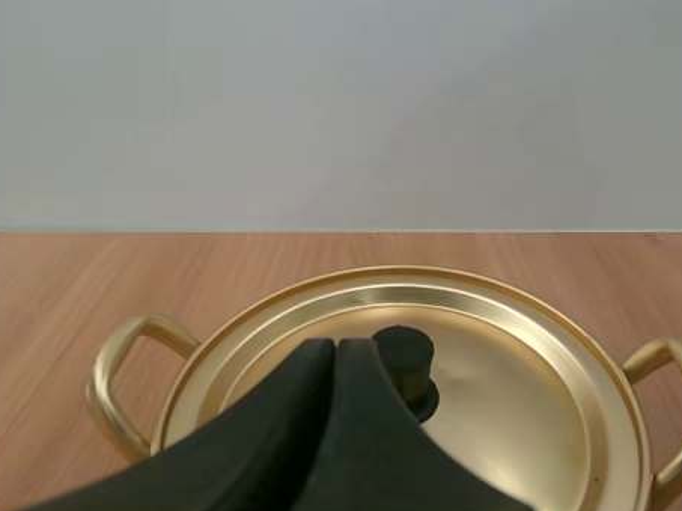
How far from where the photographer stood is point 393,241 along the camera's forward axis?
0.43m

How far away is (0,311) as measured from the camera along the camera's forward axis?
15.24 inches

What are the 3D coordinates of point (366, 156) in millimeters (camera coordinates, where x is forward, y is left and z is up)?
(412, -19, 71)

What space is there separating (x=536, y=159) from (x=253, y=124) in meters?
0.20

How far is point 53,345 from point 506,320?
0.26 m

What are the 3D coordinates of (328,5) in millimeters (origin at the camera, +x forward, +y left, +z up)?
(355, 7, 155)

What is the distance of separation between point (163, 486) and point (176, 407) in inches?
6.52

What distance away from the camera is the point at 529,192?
0.42 meters

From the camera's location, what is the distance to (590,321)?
1.129 feet

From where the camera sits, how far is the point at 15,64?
39.4cm

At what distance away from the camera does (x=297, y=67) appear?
380 millimetres

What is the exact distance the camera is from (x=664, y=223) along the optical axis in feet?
1.39

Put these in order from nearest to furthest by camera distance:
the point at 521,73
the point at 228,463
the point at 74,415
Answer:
the point at 228,463 < the point at 74,415 < the point at 521,73

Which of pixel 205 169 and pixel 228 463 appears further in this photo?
pixel 205 169

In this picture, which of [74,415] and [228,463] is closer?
[228,463]

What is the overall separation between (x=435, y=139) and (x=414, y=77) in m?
0.05

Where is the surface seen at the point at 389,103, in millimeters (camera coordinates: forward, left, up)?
(388, -33, 103)

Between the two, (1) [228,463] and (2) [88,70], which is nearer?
(1) [228,463]

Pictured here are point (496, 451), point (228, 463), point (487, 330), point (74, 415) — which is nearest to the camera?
point (228, 463)

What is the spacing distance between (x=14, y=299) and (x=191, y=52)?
0.638ft

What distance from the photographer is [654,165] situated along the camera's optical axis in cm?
39.8

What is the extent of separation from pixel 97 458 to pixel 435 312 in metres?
0.17

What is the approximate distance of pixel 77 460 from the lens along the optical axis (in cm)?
28.7
